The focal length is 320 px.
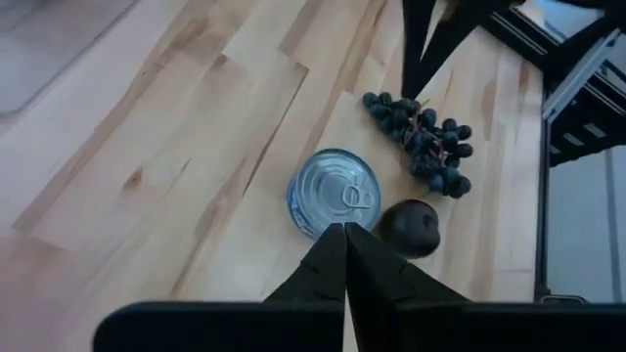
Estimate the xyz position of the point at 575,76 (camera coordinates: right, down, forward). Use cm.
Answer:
(41.0, -16.1, 49.4)

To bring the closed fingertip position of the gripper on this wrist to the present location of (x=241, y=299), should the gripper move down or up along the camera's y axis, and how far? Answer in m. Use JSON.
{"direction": "down", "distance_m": 0.080}

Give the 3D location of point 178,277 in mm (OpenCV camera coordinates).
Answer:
(-107, 77, 247)

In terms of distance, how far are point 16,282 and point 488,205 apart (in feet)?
1.513

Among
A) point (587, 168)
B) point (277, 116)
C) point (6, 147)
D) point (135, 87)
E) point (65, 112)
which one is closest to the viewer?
point (6, 147)

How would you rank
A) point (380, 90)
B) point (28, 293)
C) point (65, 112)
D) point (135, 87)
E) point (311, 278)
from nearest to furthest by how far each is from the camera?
point (311, 278), point (28, 293), point (65, 112), point (135, 87), point (380, 90)

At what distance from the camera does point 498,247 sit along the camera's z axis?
38.2cm

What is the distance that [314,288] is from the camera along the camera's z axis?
6.3cm

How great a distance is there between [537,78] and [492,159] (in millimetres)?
234

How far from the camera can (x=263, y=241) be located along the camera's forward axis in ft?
0.921

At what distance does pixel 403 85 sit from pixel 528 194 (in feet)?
1.110

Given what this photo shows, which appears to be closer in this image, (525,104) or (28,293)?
(28,293)

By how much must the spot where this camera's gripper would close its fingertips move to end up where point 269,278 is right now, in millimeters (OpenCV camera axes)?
(-50, 66, 163)

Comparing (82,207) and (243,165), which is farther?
(243,165)

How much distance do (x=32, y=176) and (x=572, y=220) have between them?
2.369 metres

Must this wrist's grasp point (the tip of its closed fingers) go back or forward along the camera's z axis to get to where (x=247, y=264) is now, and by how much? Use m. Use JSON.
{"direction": "forward", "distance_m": 0.160}

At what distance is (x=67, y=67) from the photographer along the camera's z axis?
0.867ft

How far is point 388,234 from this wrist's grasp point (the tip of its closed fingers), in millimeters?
200

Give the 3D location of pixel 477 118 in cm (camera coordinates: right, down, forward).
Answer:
(22.9, -8.5, 44.6)

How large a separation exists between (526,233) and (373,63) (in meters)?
0.297

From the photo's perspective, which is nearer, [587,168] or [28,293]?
[28,293]

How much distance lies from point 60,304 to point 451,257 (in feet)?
1.160

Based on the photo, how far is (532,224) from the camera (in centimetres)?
41.9

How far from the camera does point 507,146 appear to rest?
451 mm

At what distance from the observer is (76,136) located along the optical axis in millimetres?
251

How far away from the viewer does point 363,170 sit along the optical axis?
305mm

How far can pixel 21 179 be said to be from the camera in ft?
0.751
